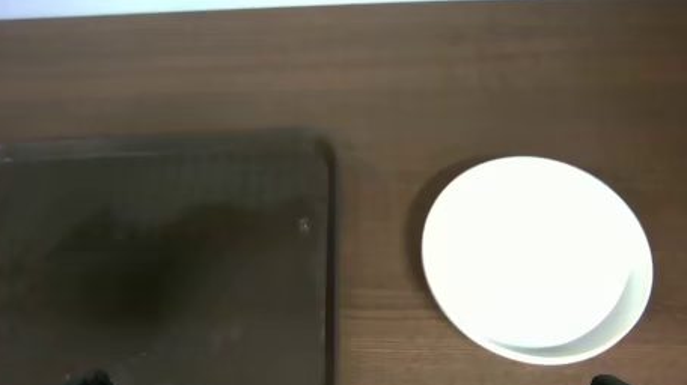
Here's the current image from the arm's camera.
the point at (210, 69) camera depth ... 0.597 meters
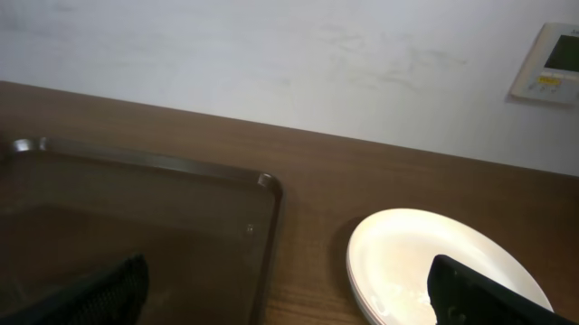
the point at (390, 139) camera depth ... 0.618 meters
